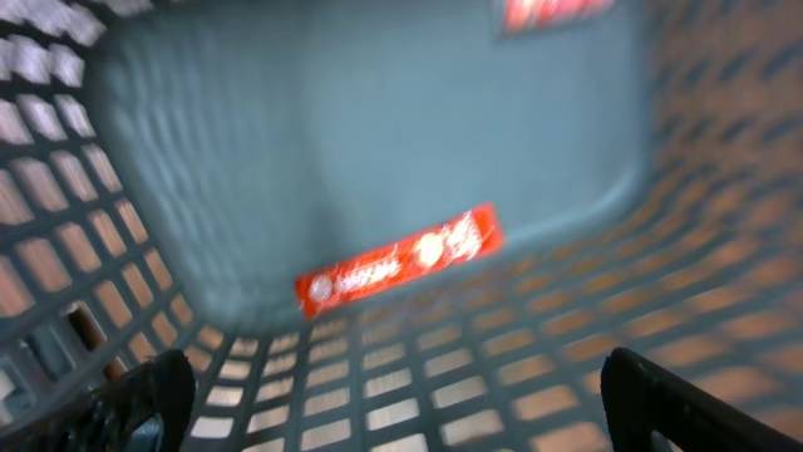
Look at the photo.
How should I move, left or right, to get my gripper in line with the red packet located at (461, 240)?
1: left
2: right
Answer: 2: right
Is the red packet located at (461, 240) still farther away than 4 inches along the line the tool tip is pointing?
1: No
2: Yes
Answer: 2: Yes
